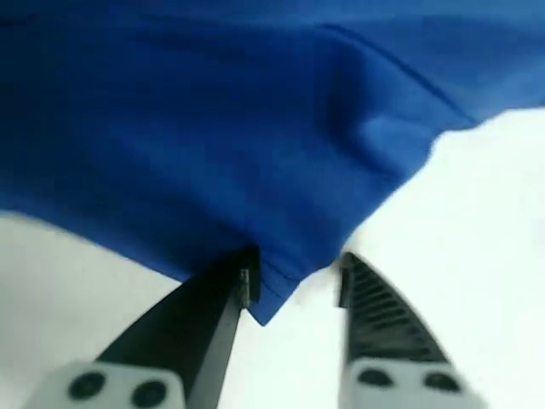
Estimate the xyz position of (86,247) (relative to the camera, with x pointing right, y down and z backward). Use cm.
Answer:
(-5.7, 1.3, -11.4)

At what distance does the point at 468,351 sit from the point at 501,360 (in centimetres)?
1.2

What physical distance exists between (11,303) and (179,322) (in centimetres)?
7.7

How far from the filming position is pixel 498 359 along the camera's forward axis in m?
0.128

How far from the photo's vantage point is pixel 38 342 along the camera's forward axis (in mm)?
140

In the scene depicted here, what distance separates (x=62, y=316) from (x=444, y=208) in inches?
4.98

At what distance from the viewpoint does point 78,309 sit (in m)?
0.129

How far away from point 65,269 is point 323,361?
0.090m

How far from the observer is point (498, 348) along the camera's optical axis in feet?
0.409

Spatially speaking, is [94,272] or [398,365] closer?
[398,365]

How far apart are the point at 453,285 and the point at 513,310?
0.022 m

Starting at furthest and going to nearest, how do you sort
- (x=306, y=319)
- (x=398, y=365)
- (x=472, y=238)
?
(x=306, y=319)
(x=472, y=238)
(x=398, y=365)

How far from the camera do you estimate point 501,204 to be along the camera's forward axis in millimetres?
97

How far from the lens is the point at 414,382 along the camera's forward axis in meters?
0.073

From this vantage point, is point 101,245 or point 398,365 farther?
point 101,245

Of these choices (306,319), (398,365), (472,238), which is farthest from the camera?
(306,319)

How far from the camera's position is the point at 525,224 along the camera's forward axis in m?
0.099

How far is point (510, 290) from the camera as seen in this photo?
0.111 metres

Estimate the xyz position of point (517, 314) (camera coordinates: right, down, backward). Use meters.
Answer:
(0.071, 0.033, -0.116)

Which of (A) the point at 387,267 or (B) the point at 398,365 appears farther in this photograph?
(A) the point at 387,267

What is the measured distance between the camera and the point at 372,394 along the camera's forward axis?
0.070m

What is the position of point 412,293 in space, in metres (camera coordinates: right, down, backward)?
(0.039, 0.026, -0.114)

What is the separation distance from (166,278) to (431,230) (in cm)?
8.0
